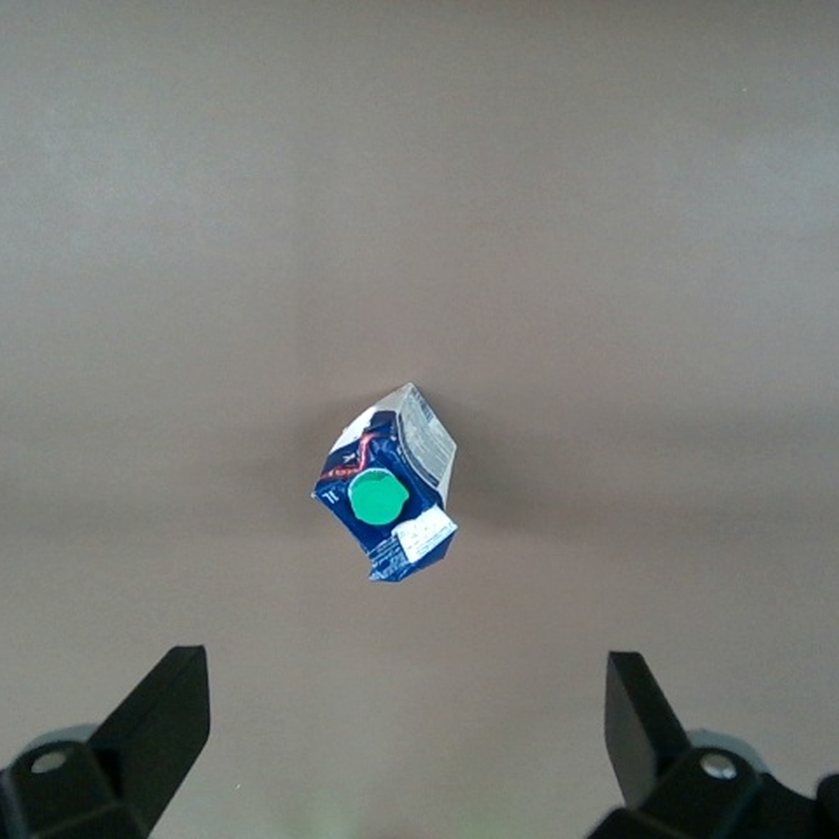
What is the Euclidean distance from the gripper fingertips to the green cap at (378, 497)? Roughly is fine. around 0.24 meters
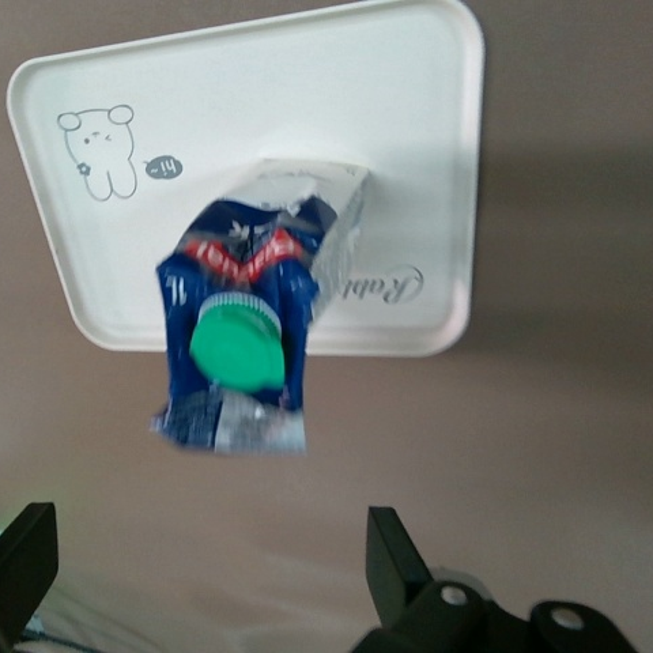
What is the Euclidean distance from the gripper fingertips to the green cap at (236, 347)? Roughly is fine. around 0.06 meters
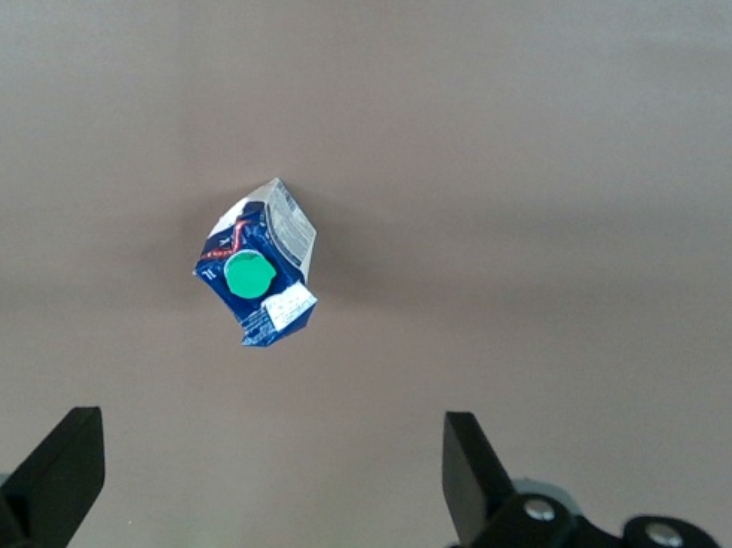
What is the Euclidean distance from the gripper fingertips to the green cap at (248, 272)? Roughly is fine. around 0.24 meters
